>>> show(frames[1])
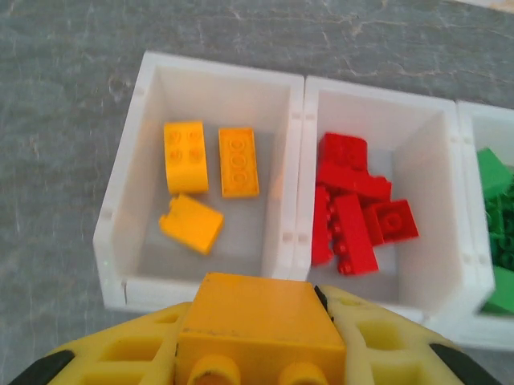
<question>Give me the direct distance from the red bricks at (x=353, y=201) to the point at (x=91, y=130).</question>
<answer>24.3 centimeters</answer>
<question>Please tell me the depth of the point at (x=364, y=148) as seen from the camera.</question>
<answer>28.7 centimeters</answer>
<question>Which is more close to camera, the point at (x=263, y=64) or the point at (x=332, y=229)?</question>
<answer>The point at (x=332, y=229)</answer>
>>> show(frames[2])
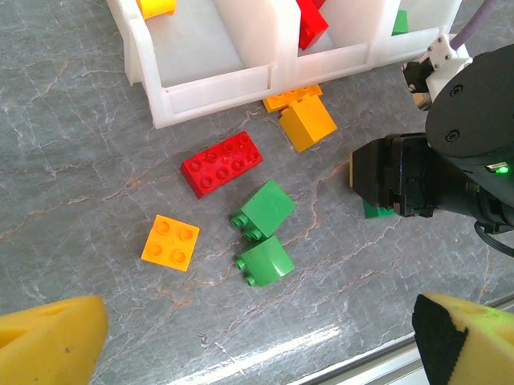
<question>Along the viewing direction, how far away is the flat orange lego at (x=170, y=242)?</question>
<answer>21.5 centimeters</answer>
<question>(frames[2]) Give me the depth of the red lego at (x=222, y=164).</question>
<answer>26.4 centimeters</answer>
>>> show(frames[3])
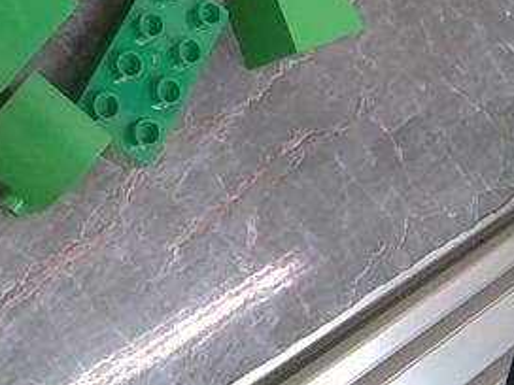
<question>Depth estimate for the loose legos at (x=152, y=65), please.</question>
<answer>24.1 centimeters</answer>
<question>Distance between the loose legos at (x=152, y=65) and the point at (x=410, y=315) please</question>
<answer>15.3 centimeters</answer>
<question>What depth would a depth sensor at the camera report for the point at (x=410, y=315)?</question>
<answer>32.0 centimeters</answer>
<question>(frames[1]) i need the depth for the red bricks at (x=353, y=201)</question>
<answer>25.6 centimeters</answer>
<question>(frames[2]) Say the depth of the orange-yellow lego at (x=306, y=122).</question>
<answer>28.6 centimeters</answer>
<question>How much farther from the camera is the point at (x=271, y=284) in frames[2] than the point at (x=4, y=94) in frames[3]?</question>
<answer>4.4 centimeters</answer>
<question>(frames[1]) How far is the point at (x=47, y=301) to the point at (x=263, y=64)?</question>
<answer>29.4 centimeters</answer>
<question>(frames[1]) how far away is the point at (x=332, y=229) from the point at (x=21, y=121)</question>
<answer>29.3 centimeters</answer>
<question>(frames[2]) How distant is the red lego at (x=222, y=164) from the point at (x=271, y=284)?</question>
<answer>11.2 centimeters</answer>
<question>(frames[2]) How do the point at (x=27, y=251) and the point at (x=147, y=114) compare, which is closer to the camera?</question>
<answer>The point at (x=27, y=251)</answer>
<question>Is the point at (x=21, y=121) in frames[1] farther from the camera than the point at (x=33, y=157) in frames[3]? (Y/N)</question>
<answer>Y</answer>
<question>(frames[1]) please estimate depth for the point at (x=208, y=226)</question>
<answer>24.0 centimeters</answer>
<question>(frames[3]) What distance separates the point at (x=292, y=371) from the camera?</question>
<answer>29.2 centimeters</answer>
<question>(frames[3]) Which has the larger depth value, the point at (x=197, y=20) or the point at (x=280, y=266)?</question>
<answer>The point at (x=280, y=266)</answer>
